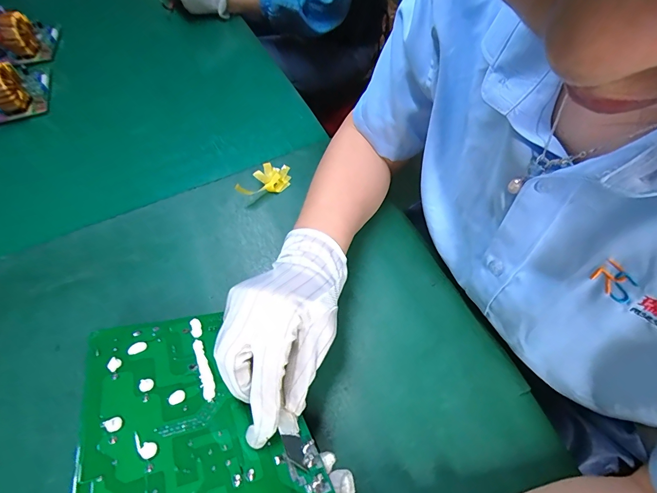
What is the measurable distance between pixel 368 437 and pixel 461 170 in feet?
0.80

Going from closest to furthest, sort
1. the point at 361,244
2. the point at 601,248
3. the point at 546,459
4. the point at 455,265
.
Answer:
the point at 601,248 → the point at 546,459 → the point at 455,265 → the point at 361,244

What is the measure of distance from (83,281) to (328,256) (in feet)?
0.95

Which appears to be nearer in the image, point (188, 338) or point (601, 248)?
point (601, 248)

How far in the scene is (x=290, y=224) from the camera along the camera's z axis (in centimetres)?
41.7

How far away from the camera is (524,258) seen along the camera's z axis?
0.861ft

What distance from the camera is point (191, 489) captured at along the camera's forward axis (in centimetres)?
20.4

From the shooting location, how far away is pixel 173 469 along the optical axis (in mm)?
211

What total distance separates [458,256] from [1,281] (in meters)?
0.49

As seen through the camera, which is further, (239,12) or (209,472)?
(239,12)

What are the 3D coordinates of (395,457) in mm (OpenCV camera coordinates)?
(56, 175, 291)

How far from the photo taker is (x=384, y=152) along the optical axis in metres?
0.39

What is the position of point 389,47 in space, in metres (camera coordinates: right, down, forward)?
(0.058, -0.190, 0.334)

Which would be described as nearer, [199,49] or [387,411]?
[387,411]

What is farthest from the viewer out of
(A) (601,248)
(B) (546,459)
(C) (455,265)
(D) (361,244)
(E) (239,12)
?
(E) (239,12)

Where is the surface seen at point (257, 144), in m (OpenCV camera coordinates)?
(-0.100, -0.145, 0.496)

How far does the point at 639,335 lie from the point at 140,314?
16.06 inches

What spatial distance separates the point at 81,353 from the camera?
0.35 m

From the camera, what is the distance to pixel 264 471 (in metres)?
0.22

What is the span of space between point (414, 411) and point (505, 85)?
0.26 m

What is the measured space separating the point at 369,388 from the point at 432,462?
7.5cm

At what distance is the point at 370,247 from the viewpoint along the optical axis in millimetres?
388

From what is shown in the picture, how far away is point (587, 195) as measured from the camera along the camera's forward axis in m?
0.21
